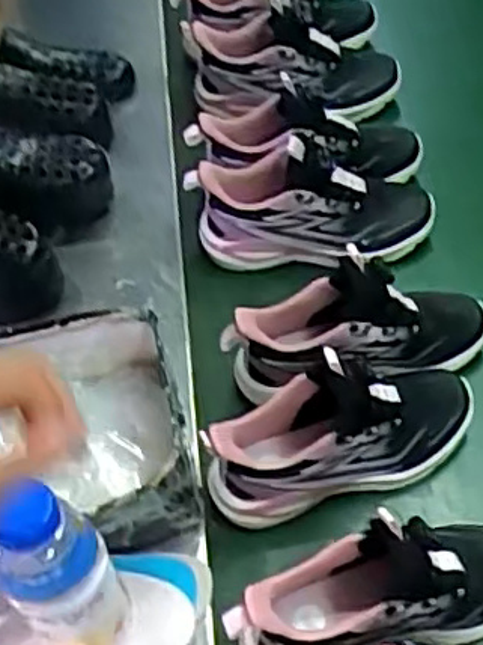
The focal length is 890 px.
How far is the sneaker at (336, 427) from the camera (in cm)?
77.2
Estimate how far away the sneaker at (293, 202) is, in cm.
93.1
